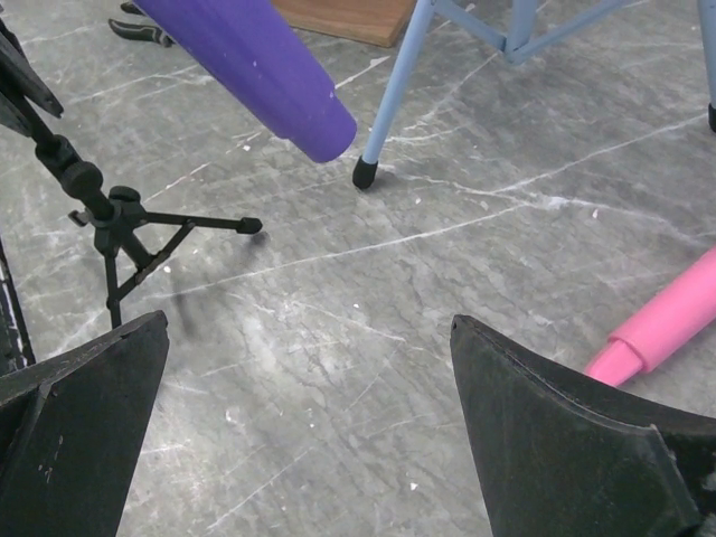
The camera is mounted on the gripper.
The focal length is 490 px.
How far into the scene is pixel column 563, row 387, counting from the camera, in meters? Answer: 0.090 m
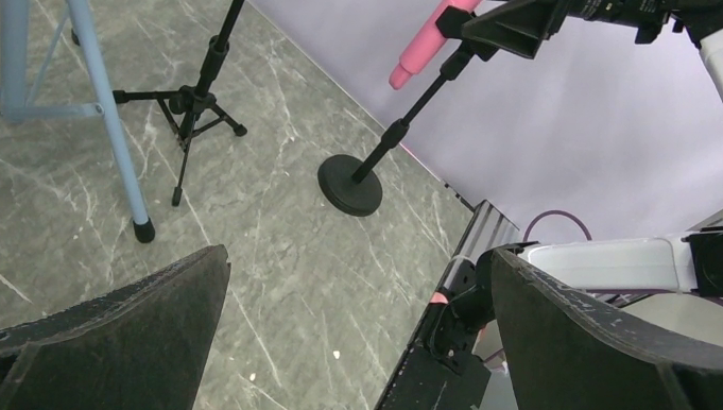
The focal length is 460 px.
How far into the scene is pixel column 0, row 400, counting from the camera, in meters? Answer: 0.062 m
